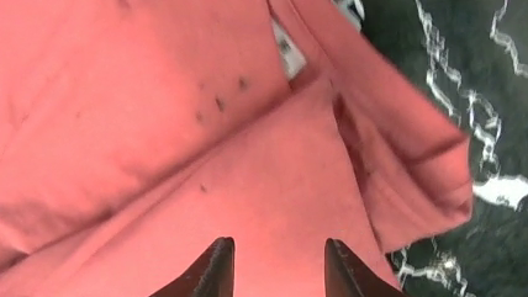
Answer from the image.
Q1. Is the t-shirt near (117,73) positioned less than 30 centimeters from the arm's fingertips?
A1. Yep

